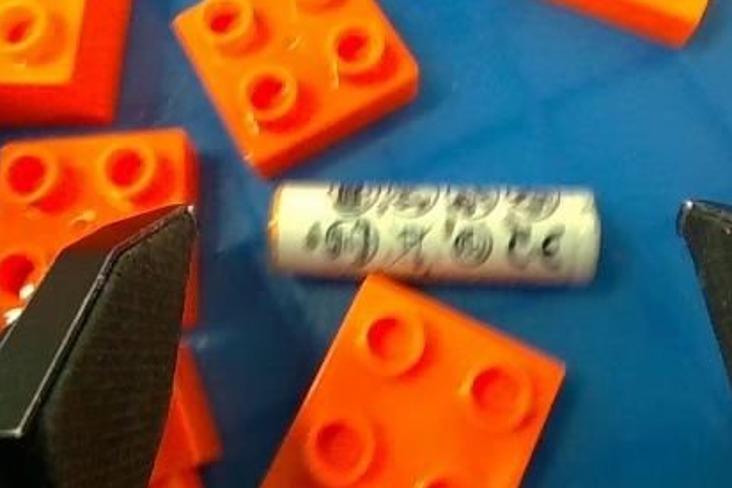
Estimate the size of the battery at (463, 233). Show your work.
Physical span ≈ 5.1 cm
Edge pixels: (268, 228), (599, 237)
Apparent span = √((599 − 268)² + (237 − 228)²) = 331 px
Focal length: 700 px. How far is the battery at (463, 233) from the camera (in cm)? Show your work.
Depth = focal length × physical span ÷ apparent span = 700 × 5.1 ÷ 331 = 10.8 cm
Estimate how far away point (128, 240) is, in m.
0.081
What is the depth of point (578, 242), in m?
0.106
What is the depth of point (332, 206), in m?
0.109
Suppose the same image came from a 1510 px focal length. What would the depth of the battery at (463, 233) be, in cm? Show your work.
Depth = focal length × physical span ÷ apparent span = 1510 × 5.1 ÷ 331 = 23.3 cm
